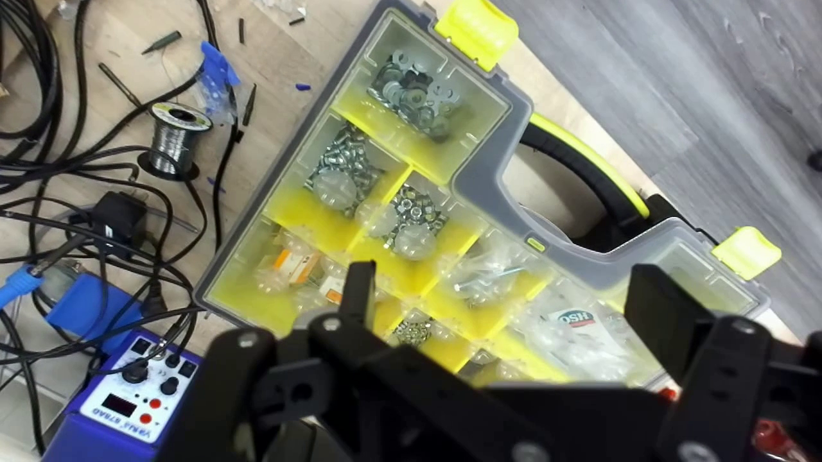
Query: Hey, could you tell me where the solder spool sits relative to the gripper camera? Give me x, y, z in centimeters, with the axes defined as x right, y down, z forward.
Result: (-21.1, -10.0, 42.7)
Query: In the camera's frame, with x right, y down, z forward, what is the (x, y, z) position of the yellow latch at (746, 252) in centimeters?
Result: (27.4, 1.6, 38.9)
